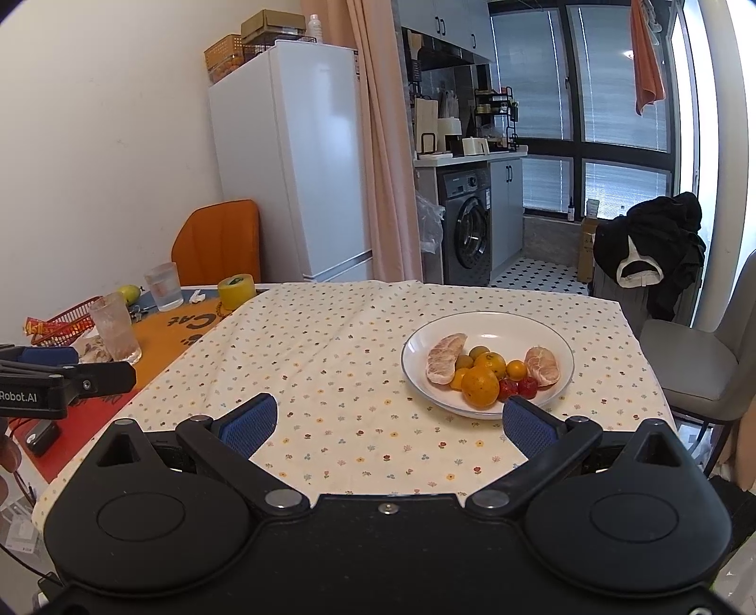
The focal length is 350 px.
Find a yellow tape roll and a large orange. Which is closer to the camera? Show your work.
Yellow tape roll: at (237, 289), depth ≈ 67.9 cm
Large orange: at (478, 383), depth ≈ 35.6 cm
Comparison: 35.6 < 67.9
Closer: large orange
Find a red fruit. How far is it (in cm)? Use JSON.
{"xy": [528, 385], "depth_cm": 36.5}
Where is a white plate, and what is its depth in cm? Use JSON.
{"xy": [508, 334], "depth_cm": 46.7}
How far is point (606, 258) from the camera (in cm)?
107.9
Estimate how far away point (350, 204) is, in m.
1.302
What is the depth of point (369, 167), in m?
1.306
